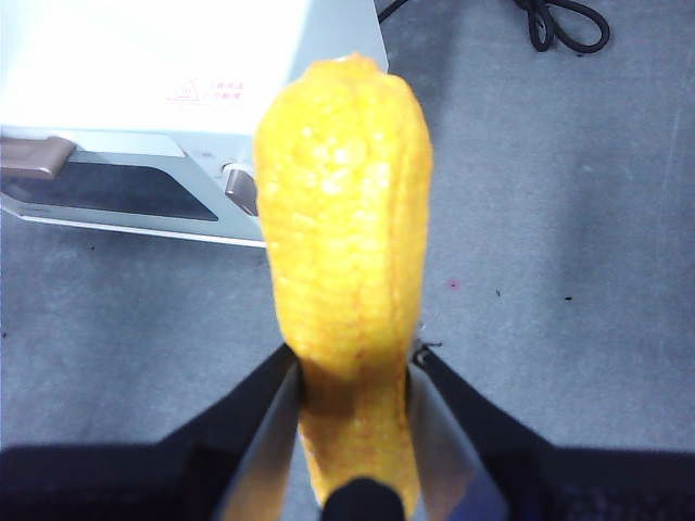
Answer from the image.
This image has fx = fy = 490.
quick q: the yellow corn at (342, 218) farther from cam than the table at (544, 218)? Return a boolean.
false
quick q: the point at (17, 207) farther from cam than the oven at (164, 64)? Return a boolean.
true
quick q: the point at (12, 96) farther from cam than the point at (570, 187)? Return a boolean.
false
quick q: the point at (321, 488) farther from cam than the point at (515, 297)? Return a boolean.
false
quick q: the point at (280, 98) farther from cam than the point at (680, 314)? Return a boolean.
false
